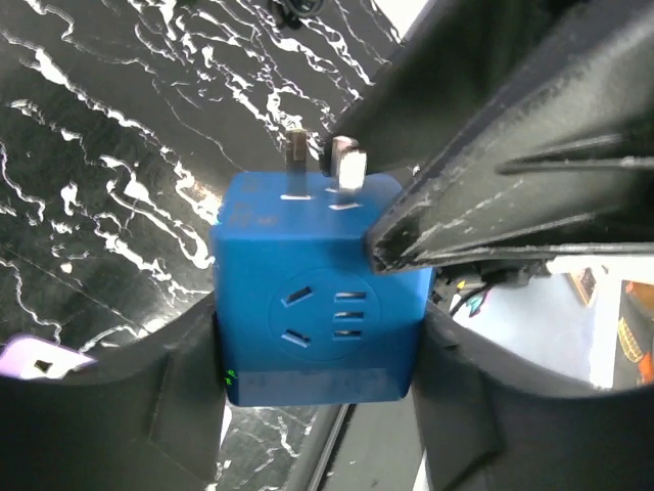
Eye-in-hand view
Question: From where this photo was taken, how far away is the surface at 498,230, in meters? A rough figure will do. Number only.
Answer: 0.10

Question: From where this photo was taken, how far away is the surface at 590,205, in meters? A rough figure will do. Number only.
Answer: 0.10

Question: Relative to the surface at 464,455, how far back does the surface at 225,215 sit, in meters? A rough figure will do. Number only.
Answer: 0.02

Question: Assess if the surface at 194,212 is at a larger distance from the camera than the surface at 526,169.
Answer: yes

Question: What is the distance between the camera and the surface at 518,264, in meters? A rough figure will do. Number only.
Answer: 0.41

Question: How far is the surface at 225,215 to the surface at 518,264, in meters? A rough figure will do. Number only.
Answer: 0.38

